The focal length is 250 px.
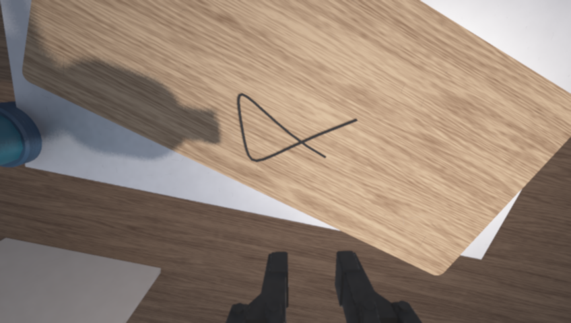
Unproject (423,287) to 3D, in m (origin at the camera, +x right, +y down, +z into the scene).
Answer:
(0.777, 0.709, 1.409)

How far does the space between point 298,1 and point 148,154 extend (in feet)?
0.945

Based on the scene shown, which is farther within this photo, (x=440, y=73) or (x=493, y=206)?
(x=493, y=206)

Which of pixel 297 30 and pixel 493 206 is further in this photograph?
pixel 493 206

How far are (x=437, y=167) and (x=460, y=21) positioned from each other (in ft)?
0.599

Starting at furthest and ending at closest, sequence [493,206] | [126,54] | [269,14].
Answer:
[493,206] > [126,54] > [269,14]

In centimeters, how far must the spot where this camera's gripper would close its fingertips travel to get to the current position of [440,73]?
29.7

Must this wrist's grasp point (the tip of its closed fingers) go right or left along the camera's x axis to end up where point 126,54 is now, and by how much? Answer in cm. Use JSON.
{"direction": "left", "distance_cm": 21.9}

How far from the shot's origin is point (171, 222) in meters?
1.341

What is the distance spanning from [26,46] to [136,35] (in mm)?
148

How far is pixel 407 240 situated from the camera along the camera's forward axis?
39.3cm

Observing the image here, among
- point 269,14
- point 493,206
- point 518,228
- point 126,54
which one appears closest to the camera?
point 269,14

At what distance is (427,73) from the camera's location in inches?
12.31

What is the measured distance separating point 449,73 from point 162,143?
39.2 cm

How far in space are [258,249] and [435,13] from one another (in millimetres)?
1307

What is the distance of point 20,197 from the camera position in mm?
1332

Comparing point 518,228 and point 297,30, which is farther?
point 518,228

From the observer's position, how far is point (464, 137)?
33.7cm

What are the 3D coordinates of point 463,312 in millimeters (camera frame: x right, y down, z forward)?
(1033, 877, 1454)

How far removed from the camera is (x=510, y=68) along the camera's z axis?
307mm

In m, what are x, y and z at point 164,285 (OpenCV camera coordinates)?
(-0.717, 0.737, 1.489)

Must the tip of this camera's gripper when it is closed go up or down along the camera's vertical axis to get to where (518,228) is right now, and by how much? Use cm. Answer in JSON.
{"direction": "down", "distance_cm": 27.3}

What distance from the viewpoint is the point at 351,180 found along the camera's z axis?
36.4cm

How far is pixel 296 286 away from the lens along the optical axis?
1.446 meters

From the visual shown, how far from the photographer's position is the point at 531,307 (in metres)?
1.421

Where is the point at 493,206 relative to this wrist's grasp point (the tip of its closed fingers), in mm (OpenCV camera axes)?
(290, 2, 219)

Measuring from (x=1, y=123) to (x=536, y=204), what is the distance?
1.836 metres
